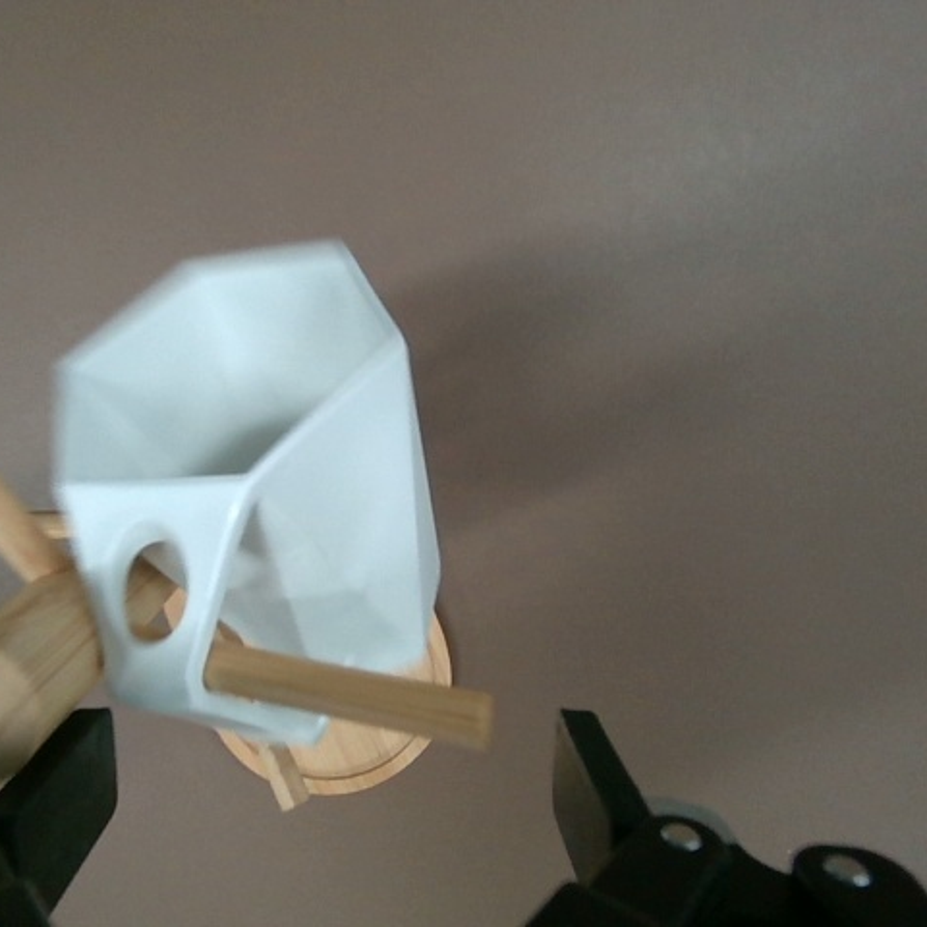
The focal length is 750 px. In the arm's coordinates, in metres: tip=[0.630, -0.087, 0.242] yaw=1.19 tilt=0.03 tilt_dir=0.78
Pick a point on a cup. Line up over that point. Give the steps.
Cup: at (240, 445)
Going straight down, the gripper lands at: (350, 541)
Offset right in the image ≈ -0.023 m
Offset up in the image ≈ 0.067 m
Image right, in the arm's axes = (cos(yaw), sin(yaw)) = (cos(1.19), sin(1.19)) = (0.372, 0.928)
Image up, in the arm's axes = (-sin(yaw), cos(yaw)) = (-0.928, 0.372)
Move = offset right * image right + offset up * image up = -0.023 * (0.372, 0.928) + 0.067 * (-0.928, 0.372) = (-0.071, 0.004) m
New position = tip + move = (0.630, -0.087) + (-0.071, 0.004) = (0.559, -0.083) m
Distance to move = sqrt((-0.071)^2 + 0.004^2) = 0.071 m
Lined up before the move (within 0.02 m)? 0.071 >= 0.02, so no
